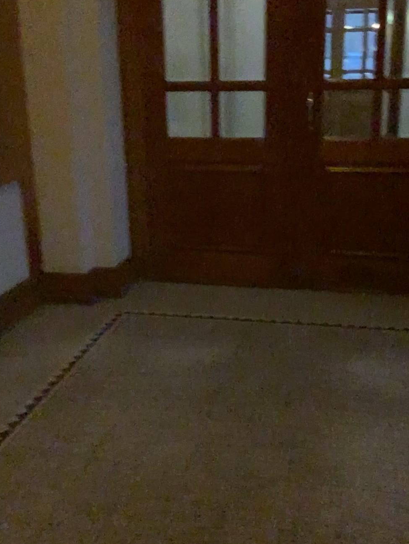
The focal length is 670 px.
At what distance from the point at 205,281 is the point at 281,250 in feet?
1.96

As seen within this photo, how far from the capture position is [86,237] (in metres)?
4.54

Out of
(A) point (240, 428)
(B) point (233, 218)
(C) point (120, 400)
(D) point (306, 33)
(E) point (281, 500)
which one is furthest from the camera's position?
(B) point (233, 218)

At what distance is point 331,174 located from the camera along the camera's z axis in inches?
179

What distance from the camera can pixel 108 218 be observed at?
4614mm

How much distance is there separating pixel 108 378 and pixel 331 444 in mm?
1214

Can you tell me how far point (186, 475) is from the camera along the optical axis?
8.63 ft

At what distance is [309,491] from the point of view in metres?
2.52

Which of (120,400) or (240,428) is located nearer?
(240,428)

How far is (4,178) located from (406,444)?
2.66 meters

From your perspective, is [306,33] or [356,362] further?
[306,33]

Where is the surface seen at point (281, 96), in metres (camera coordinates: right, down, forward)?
(0.51, -1.17, 4.44)

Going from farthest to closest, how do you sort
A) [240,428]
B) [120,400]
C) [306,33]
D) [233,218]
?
[233,218]
[306,33]
[120,400]
[240,428]

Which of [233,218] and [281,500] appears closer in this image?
[281,500]

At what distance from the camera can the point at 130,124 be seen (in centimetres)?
465

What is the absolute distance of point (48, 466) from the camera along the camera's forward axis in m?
2.70

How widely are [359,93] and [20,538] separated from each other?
3.34 meters

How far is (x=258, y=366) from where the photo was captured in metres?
3.59

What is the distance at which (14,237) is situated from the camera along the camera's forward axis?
4141 mm

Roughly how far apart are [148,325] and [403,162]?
198 centimetres

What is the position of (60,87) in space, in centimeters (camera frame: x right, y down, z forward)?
(-90, -116, 419)

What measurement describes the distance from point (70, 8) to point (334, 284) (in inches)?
99.2

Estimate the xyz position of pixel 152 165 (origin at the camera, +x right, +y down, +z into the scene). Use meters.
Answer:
(-0.37, -0.76, 4.76)
